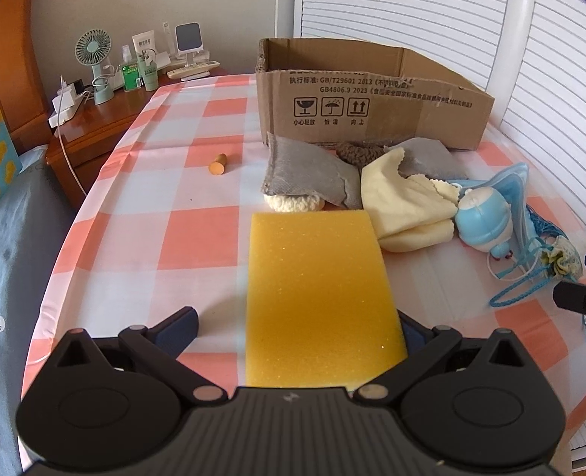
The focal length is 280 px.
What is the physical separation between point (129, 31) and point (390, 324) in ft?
3.205

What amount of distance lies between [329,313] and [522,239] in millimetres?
170

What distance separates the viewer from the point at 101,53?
46.0 cm

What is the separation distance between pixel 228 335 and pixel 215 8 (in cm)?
97.9

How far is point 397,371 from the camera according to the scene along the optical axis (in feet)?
0.210

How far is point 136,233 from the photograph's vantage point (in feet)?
0.612

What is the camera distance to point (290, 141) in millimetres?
212

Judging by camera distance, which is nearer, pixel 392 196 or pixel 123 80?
pixel 392 196

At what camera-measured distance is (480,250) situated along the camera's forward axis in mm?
181

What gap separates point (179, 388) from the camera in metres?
0.057

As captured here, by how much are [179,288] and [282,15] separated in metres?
1.023

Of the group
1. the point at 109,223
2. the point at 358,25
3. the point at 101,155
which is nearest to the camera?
the point at 109,223

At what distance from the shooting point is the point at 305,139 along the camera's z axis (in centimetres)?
25.1

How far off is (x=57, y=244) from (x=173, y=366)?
1.775 ft

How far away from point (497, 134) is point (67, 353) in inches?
20.14

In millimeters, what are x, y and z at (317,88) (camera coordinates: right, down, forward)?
(21, -125, 213)

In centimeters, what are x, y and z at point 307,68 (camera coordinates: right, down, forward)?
(2.4, -27.8, 40.4)

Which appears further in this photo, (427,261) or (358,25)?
(358,25)

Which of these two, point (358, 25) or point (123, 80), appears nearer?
point (123, 80)

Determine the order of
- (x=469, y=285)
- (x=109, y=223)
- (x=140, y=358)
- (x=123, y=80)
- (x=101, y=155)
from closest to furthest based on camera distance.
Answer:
(x=140, y=358)
(x=469, y=285)
(x=109, y=223)
(x=101, y=155)
(x=123, y=80)

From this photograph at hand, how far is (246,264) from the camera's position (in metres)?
0.173

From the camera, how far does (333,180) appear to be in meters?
0.193

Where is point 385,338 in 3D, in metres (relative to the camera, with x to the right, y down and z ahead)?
(0.037, 0.040, 0.105)
